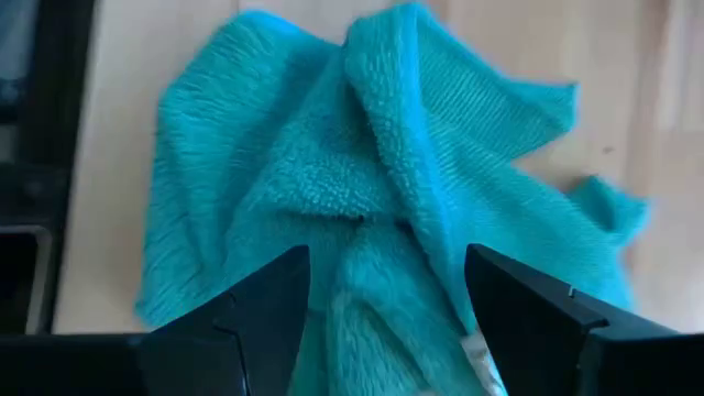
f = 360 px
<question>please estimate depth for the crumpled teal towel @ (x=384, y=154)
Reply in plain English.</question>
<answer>The crumpled teal towel @ (x=384, y=154) sits 10.7 centimeters from the camera.</answer>
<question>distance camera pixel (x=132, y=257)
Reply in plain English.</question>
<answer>Pixel (x=132, y=257) is at a depth of 13.6 centimeters.</answer>
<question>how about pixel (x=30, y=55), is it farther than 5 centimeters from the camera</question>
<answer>yes</answer>
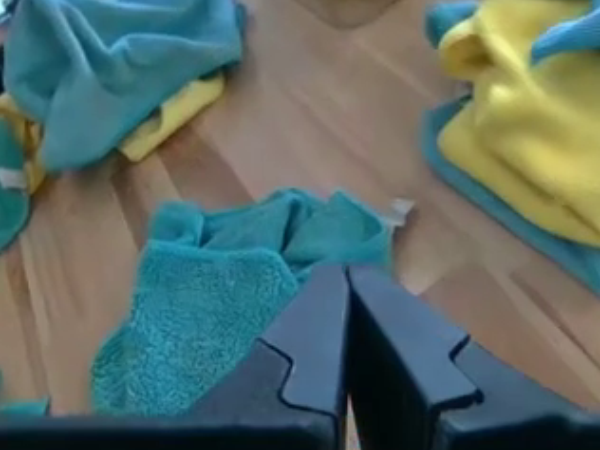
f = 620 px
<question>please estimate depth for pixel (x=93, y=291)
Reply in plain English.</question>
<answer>Pixel (x=93, y=291) sits 43.2 centimeters from the camera.</answer>
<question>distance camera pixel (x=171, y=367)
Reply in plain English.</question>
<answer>Pixel (x=171, y=367) is at a depth of 33.4 centimeters.</answer>
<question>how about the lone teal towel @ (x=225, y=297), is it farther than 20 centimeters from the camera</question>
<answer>yes</answer>
